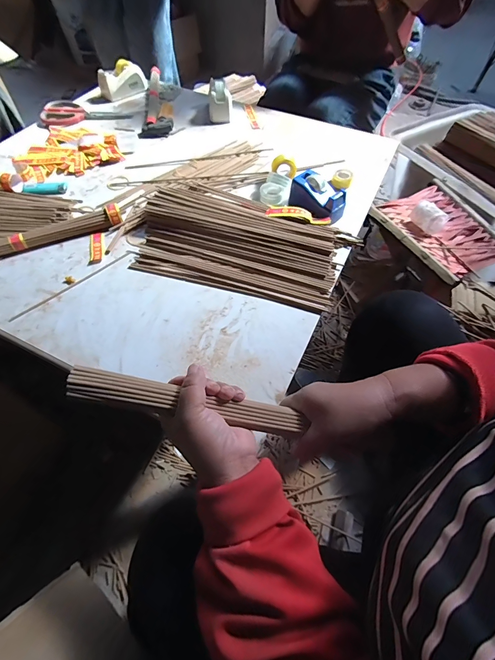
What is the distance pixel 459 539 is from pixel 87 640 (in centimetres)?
38.6

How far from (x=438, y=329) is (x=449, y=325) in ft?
0.048

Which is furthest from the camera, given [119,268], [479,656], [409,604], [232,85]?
[232,85]

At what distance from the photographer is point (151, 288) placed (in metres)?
0.507

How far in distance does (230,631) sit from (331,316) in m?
0.854

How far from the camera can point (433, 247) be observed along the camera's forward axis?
746mm

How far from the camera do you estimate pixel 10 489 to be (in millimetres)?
690

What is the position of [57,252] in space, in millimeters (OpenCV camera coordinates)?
(-318, -130, 548)

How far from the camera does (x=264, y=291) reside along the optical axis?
1.654 feet

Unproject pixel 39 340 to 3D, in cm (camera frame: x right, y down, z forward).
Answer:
(-28.6, 1.5, 45.1)

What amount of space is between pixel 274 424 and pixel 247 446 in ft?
0.117

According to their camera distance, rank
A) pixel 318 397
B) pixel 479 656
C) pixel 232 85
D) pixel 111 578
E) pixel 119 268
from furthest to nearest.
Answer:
1. pixel 232 85
2. pixel 111 578
3. pixel 119 268
4. pixel 318 397
5. pixel 479 656

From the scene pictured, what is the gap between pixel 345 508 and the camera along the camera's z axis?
740 mm

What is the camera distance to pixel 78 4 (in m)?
1.627

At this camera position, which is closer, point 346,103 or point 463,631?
point 463,631

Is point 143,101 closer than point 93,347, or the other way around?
point 93,347

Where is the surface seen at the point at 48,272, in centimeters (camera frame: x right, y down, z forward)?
(-31.6, -9.2, 52.2)

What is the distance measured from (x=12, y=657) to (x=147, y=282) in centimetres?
44.4

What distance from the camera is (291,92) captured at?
843 mm

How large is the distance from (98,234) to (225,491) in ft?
1.585

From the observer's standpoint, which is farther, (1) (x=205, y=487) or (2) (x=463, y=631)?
(1) (x=205, y=487)

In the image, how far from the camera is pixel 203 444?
0.279m

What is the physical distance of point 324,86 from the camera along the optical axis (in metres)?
0.847
